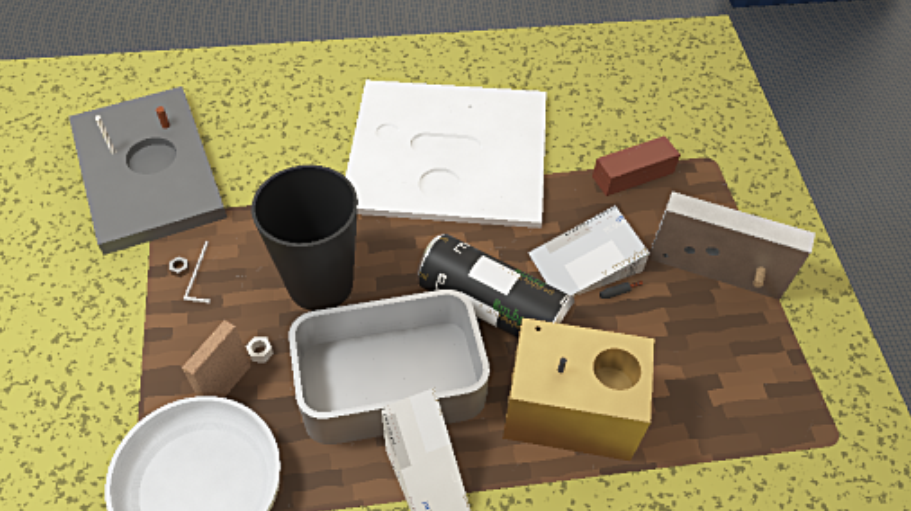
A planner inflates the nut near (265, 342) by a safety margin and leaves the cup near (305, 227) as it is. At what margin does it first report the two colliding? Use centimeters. 4.4 cm
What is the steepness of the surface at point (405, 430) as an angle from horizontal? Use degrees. 45 degrees
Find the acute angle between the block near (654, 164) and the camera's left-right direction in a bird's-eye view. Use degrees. 24 degrees
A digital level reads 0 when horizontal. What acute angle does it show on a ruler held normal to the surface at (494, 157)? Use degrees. 90 degrees
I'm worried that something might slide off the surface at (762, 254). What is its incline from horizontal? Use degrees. 90 degrees
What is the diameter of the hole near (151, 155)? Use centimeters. 5.1 cm
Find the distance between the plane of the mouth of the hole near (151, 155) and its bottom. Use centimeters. 1.0 cm
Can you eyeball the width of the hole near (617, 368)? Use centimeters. 3.6 cm
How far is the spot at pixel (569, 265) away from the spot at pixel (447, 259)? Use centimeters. 12.4 cm
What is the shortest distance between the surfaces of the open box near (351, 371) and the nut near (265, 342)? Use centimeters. 2.3 cm
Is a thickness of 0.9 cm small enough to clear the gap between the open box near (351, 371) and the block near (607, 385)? yes
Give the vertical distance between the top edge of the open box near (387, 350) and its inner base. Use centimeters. 4.5 cm
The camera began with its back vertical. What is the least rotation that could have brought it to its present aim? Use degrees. 53 degrees
